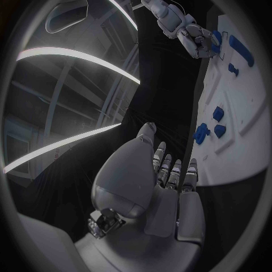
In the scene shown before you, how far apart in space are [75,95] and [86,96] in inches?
14.69

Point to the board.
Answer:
(243, 102)

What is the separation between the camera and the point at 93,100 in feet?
7.055

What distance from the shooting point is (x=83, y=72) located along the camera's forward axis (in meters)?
1.638

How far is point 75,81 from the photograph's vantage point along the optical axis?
1.529m

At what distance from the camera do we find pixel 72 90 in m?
1.572

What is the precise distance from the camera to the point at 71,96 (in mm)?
1604

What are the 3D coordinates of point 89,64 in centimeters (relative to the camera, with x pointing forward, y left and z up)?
(167.2, 141.5, 173.0)

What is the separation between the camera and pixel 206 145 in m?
0.134

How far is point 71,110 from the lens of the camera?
1.754m

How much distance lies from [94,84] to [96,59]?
1.023 meters

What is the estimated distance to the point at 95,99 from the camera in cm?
220.8

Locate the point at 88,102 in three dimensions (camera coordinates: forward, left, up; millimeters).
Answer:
(2051, 1534, 856)
